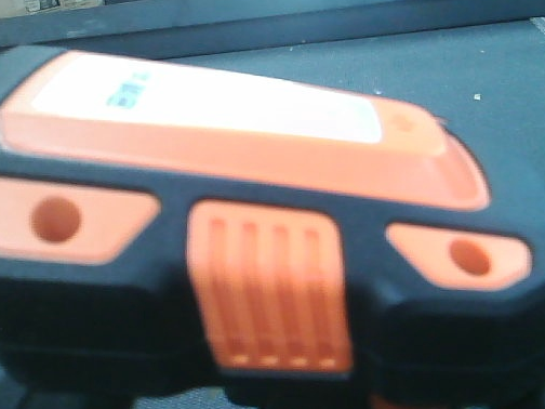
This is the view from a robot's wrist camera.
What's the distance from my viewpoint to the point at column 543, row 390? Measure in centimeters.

The depth is 8.2 cm.

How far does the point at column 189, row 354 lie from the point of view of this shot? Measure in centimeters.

Maybe 6.8 cm.

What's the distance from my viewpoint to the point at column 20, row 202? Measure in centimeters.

Around 6.5 cm.

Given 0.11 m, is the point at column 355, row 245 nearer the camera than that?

Yes

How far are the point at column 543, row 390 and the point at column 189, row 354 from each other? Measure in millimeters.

approx 54 mm

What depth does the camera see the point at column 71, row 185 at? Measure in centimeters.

I'd say 6.6 cm.

